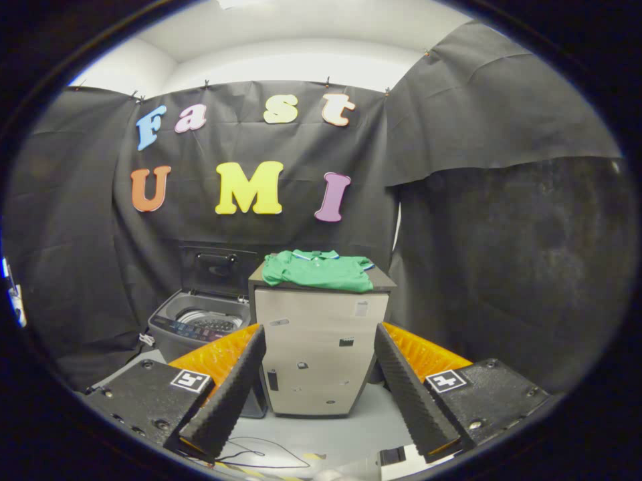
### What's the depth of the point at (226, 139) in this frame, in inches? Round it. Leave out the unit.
38

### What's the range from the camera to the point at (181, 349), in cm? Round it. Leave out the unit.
51

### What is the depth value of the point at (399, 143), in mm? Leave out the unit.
901

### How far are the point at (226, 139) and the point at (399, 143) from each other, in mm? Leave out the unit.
903

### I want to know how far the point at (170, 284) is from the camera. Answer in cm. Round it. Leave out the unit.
108

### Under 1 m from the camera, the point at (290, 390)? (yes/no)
yes

